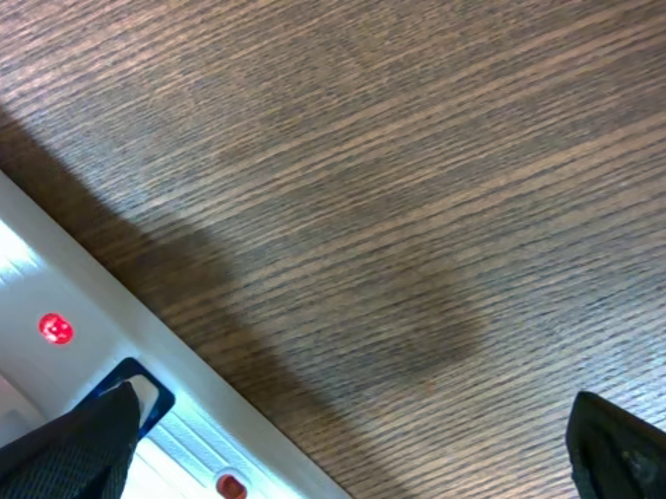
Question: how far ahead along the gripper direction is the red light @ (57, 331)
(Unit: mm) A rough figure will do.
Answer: 11 millimetres

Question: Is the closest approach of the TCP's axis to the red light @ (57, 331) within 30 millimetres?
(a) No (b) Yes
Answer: a

